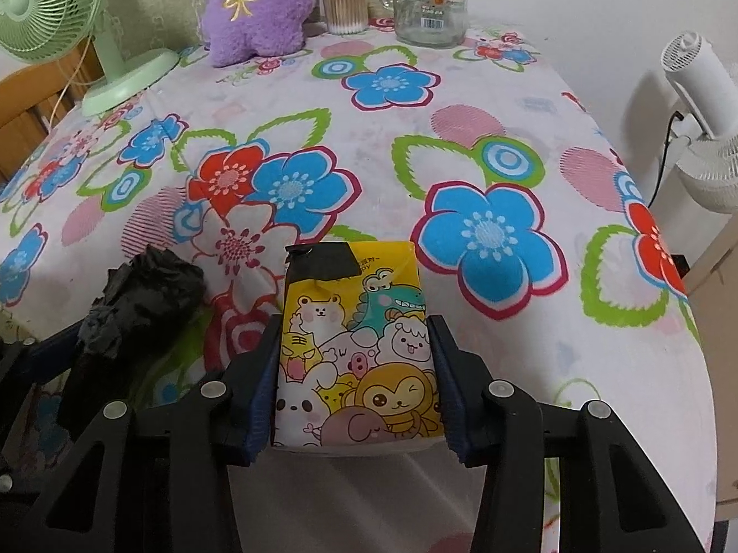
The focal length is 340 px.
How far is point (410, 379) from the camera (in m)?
0.09
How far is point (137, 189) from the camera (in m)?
0.22
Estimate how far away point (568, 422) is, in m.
0.06
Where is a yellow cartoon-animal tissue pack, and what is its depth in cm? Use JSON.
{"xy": [357, 389], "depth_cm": 8.9}
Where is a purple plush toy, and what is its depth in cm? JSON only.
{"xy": [258, 10], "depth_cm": 30.4}
